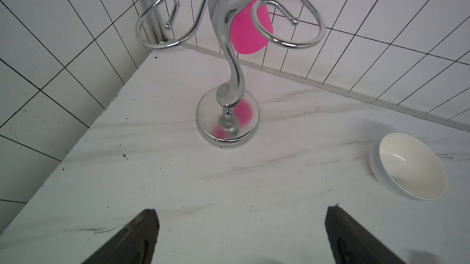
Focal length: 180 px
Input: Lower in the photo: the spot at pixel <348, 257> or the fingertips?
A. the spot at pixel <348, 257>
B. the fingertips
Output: A. the spot at pixel <348, 257>
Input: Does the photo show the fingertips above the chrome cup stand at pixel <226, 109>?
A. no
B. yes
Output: A. no
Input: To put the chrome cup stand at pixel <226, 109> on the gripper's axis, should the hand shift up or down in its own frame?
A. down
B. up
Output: A. down
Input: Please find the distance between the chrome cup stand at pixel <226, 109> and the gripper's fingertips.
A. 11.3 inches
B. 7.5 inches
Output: A. 11.3 inches
